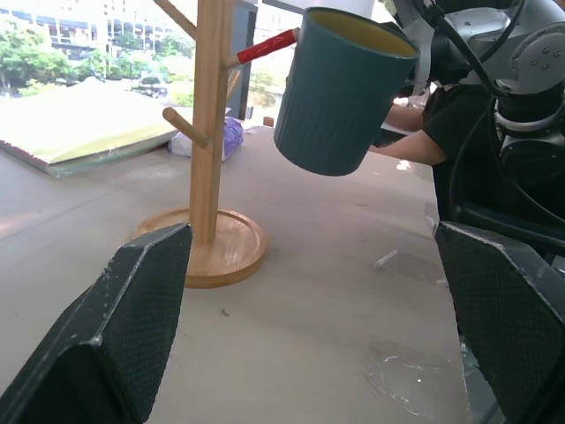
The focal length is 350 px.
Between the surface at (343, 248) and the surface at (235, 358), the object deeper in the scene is the surface at (343, 248).
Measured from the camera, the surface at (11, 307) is 0.241 m away.
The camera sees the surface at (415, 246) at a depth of 0.406 m.
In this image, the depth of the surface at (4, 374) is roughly 0.199 m.
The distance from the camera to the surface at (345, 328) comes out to 0.275 m.
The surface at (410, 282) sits 0.342 m from the camera.
